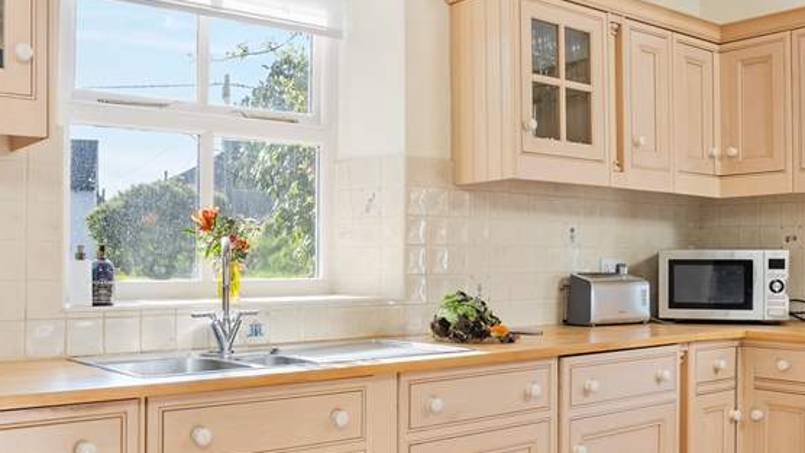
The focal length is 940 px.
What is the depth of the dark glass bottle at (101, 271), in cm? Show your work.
Opposite edges: (102, 244), (102, 306)
Real size ≈ 18.1 cm
Size in pixels = 306 - 244 = 62 px
Depth = focal length · real size / size in pixels = 940 · 18.1 / 62 = 274.4 cm
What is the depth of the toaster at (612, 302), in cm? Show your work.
Opposite edges: (562, 299), (651, 299)
Real size ≈ 36.0 cm
Size in pixels = 651 - 562 = 89 px
Depth = focal length · real size / size in pixels = 940 · 36.0 / 89 = 380.2 cm
